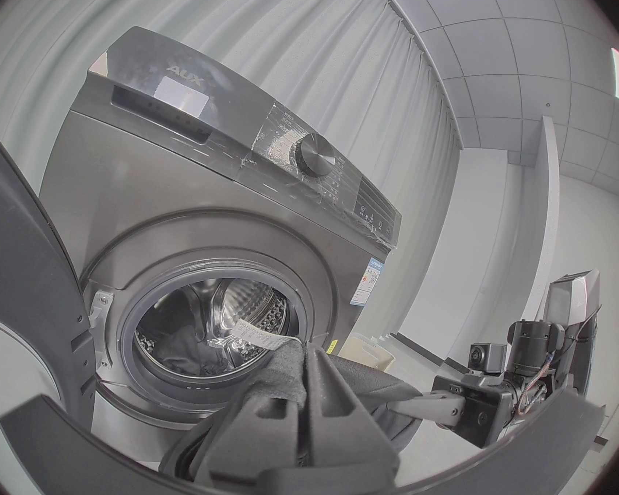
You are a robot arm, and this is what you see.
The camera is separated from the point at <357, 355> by 909 mm.
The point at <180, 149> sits 155 mm from the camera.
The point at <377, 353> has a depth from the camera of 861 mm.
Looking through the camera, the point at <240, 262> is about 239 mm away.
